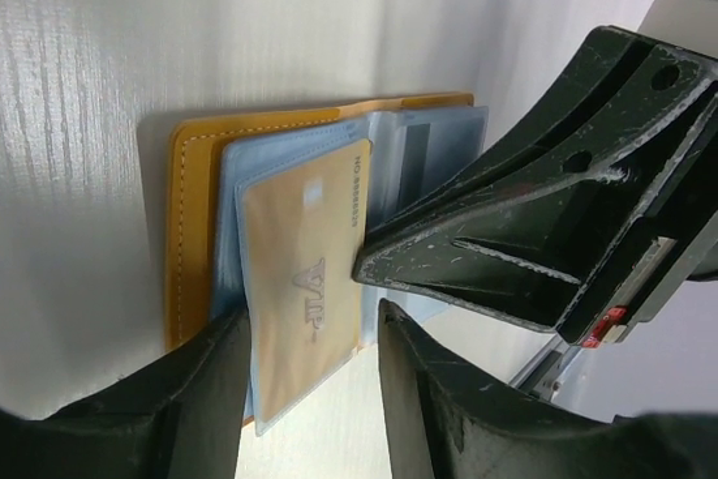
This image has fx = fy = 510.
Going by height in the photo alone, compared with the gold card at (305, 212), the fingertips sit lower.
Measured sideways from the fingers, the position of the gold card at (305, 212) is 2 millimeters to the left.
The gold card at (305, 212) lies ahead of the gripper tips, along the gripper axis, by 24 millimeters.
